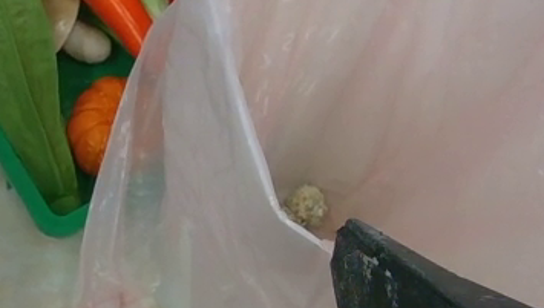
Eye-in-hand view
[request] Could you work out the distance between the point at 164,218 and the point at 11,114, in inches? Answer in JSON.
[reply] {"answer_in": 6.6}
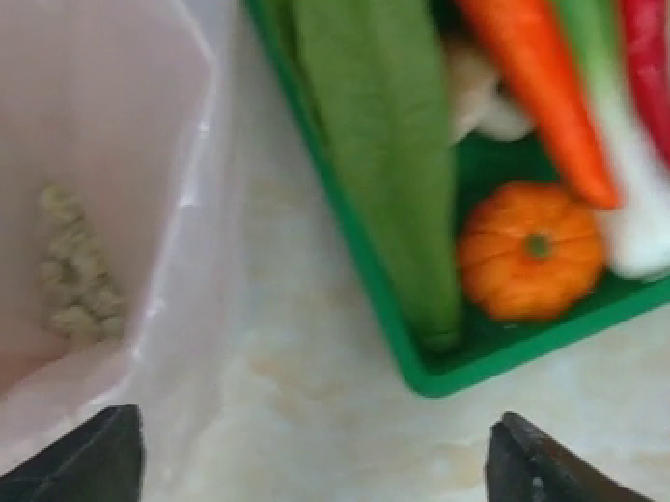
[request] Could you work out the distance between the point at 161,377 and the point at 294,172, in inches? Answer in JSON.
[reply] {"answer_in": 12.0}
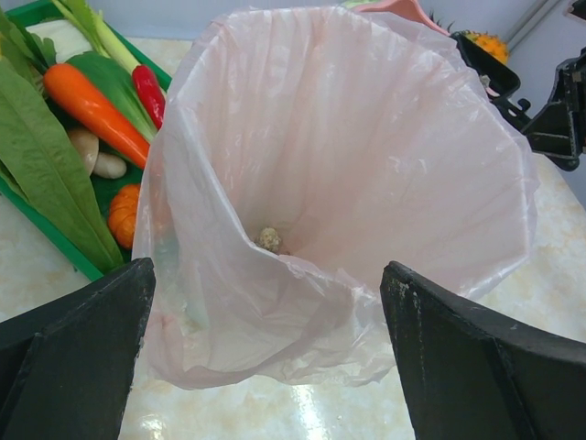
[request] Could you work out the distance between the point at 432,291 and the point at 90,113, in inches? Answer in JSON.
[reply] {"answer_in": 15.9}
